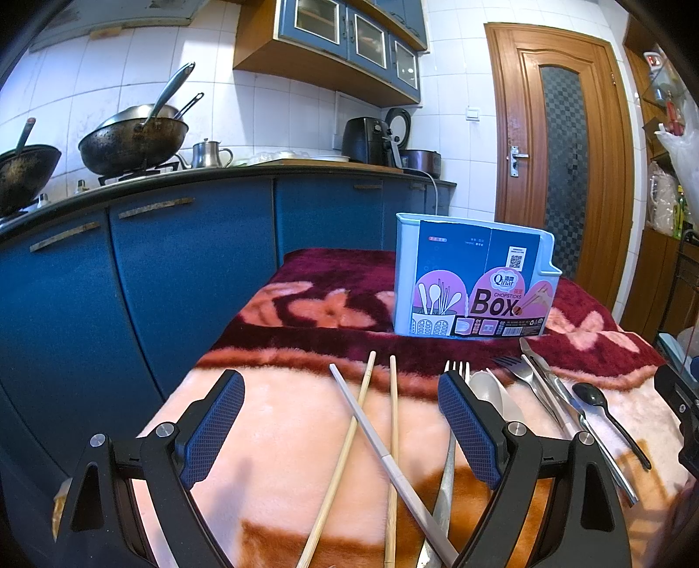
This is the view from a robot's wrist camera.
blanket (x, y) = (271, 420)
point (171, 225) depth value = 42.6 centimetres
